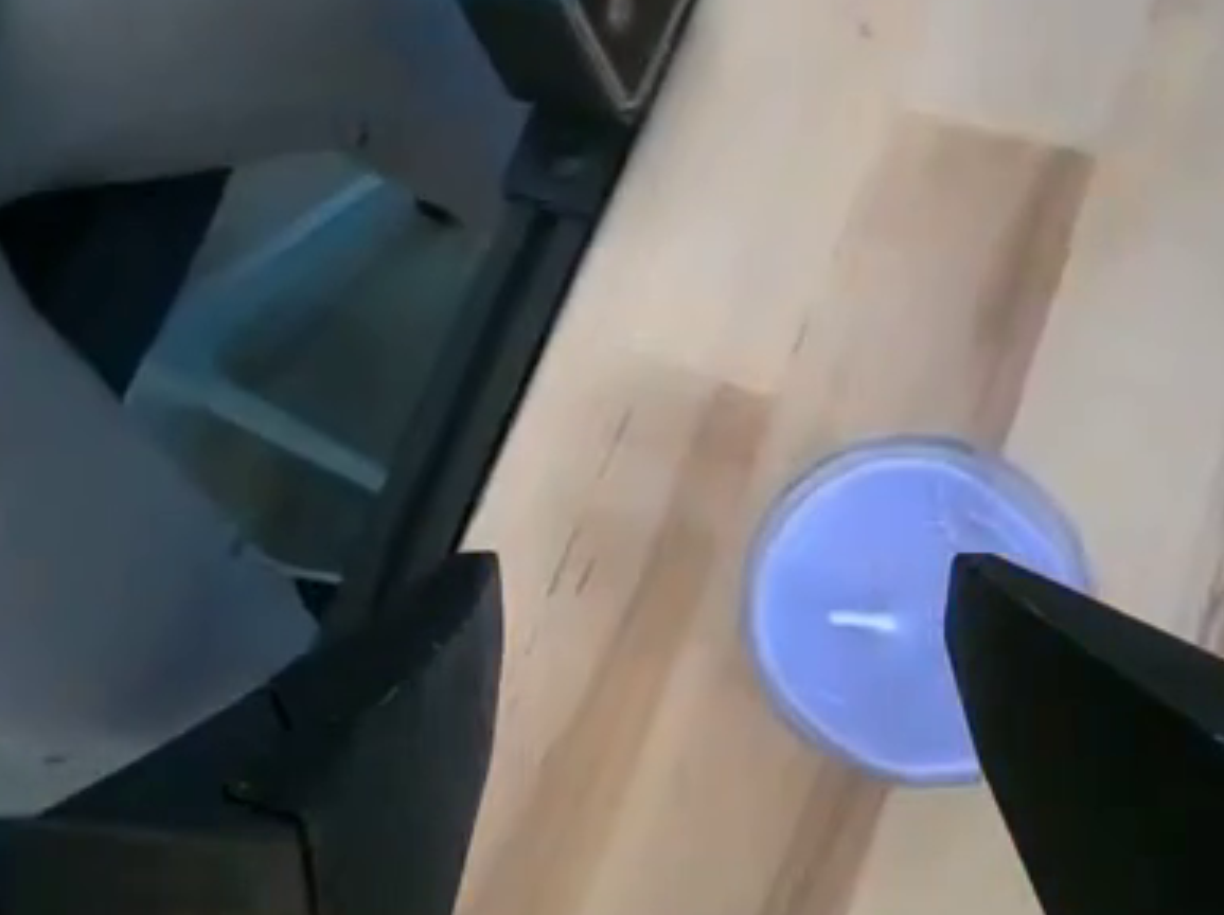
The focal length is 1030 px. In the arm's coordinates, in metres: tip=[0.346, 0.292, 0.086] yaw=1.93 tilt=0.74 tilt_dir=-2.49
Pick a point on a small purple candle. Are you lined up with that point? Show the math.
Small purple candle: at (907, 614)
Spot straight below the gripper: (805, 650)
Gap right in the image: about 0.016 m
Gap up in the image: about 0.005 m
Image right, in the arm's axes = (cos(yaw), sin(yaw)) = (cos(1.93), sin(1.93)) = (-0.352, 0.936)
Image up, in the arm's axes = (-sin(yaw), cos(yaw)) = (-0.936, -0.352)
Move = gap right * image right + gap up * image up = 0.016 * (-0.352, 0.936) + 0.005 * (-0.936, -0.352) = (-0.010, 0.013) m
New position = tip + move = (0.346, 0.292) + (-0.010, 0.013) = (0.336, 0.305) m
Distance to move = sqrt((-0.010)^2 + 0.013^2) = 0.016 m
Lined up (within 0.02 m)? 0.016 < 0.02, so yes
